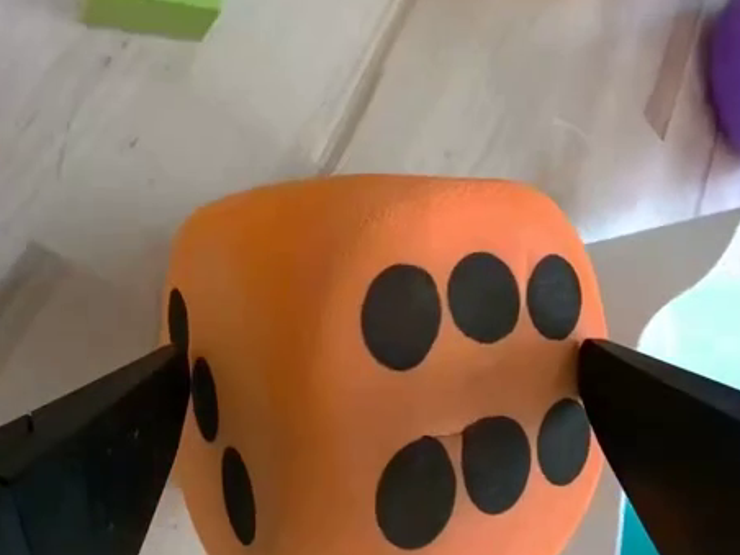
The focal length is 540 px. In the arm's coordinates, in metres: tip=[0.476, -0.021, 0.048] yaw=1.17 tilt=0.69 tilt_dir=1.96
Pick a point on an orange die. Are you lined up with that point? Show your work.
Orange die: pixel (374, 367)
Spot straight below the gripper: (398, 372)
Error right in the image ≈ -0.020 m
Error up in the image ≈ 0.002 m
Image right, in the arm's axes = (cos(yaw), sin(yaw)) = (cos(1.17), sin(1.17)) = (0.390, 0.921)
Image up, in the arm's axes = (-sin(yaw), cos(yaw)) = (-0.921, 0.390)
Move = error right · image right + error up · image up = -0.020 · (0.390, 0.921) + 0.002 · (-0.921, 0.390) = (-0.010, -0.018) m
Target = tip + move = (0.476, -0.021) + (-0.010, -0.018) = (0.466, -0.039) m
Distance to move = √((-0.010)² + (-0.018)²) = 0.021 m
Lined up (within 0.02 m)? 0.021 ≥ 0.02, so no
